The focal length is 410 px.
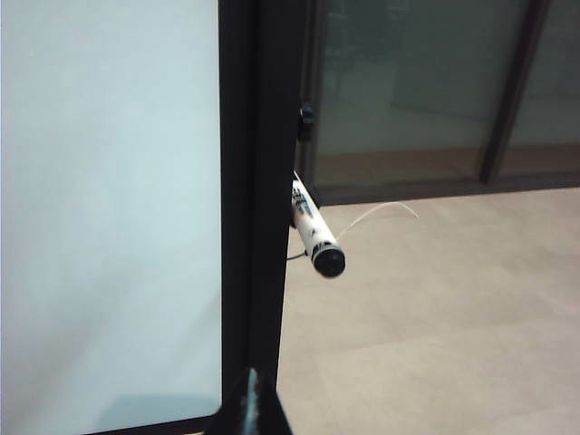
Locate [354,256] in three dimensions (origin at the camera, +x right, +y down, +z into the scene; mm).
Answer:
(248, 166, 1717)

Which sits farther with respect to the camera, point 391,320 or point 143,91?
point 391,320

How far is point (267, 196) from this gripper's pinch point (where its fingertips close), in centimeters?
13.1

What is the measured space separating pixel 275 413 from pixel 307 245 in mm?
126

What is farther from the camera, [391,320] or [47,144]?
[391,320]

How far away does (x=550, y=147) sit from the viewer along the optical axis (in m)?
2.203

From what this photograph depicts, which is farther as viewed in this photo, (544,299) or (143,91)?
(544,299)

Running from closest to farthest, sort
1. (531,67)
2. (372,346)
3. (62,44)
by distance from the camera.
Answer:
(62,44), (372,346), (531,67)

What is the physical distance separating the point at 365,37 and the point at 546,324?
4.219ft

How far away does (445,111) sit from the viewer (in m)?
1.978

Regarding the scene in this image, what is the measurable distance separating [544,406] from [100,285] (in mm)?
1293

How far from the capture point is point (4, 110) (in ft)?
0.591

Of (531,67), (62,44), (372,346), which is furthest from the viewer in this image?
(531,67)

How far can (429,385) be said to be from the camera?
1.169 m

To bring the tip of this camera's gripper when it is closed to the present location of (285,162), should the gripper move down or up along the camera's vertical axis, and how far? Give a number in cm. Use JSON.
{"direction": "up", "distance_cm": 6.5}

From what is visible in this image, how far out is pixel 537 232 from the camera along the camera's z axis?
200.1 cm

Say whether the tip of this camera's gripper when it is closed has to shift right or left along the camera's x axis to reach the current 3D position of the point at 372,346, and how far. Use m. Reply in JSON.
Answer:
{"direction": "right", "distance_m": 0.250}

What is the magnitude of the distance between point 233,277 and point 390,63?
1753 mm

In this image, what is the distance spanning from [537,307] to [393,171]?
0.886 m

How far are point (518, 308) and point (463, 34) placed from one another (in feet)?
3.828

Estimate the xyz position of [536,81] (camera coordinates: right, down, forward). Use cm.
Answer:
(115.0, -64.5, 197.6)

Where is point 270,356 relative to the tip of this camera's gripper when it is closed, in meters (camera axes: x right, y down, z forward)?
(-0.008, 0.057, 0.180)

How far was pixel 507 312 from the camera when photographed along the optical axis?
4.833ft

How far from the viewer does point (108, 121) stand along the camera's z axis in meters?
0.193

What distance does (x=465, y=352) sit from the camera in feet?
4.231

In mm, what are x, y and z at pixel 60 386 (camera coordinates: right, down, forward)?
(-148, 107, 260)

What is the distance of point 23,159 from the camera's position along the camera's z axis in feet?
0.629
